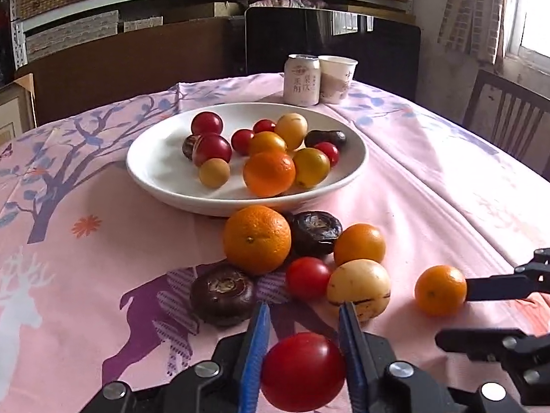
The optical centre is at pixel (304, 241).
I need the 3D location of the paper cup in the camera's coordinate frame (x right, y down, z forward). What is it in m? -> (0.058, -0.294, 0.479)
